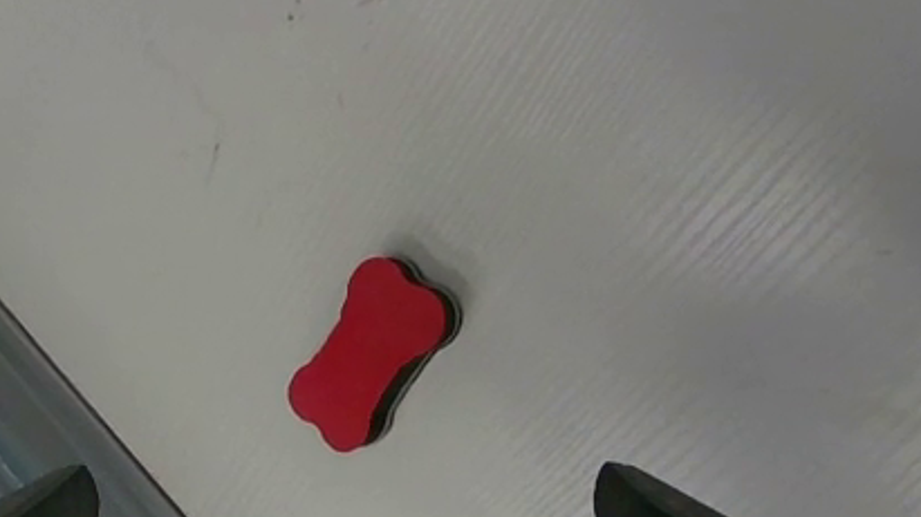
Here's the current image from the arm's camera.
The red eraser within 300 mm of the fingers' ends? Return JSON. Answer: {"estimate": true}
